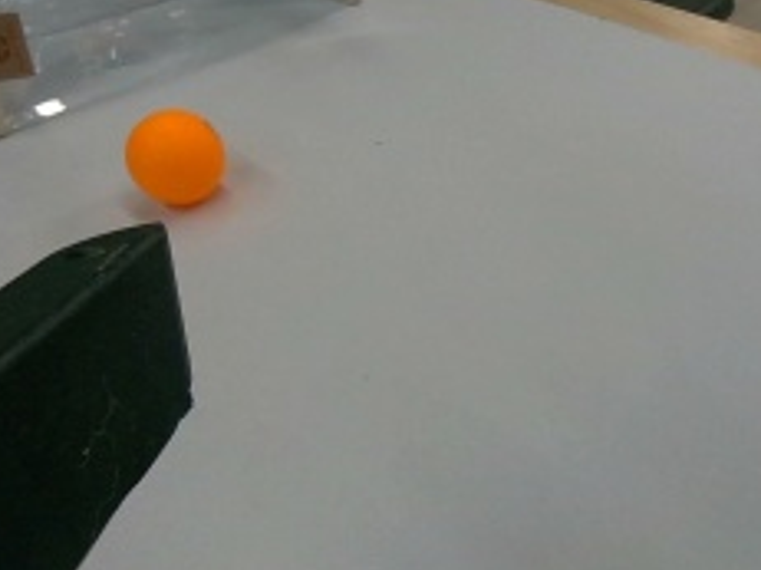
**Question:** I'm about to grab the orange ball. How wide is it?
**Answer:** ~3.8 cm

**Question:** Let me know the depth of the orange ball.
**Answer:** ~29.4 cm

